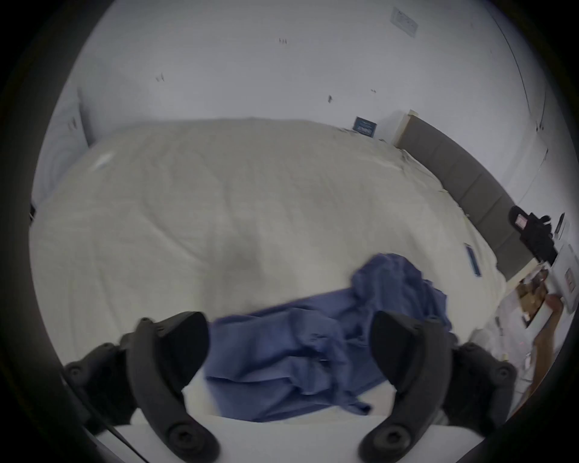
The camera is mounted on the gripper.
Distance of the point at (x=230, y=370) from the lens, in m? 0.149 meters.
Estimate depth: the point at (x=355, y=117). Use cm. 89.9 centimeters.
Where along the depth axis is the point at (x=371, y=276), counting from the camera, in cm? 27.0 centimeters.
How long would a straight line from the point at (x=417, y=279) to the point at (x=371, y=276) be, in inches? 3.9 inches.
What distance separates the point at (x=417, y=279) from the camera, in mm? 257 millimeters.
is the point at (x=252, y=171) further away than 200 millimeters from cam Yes.
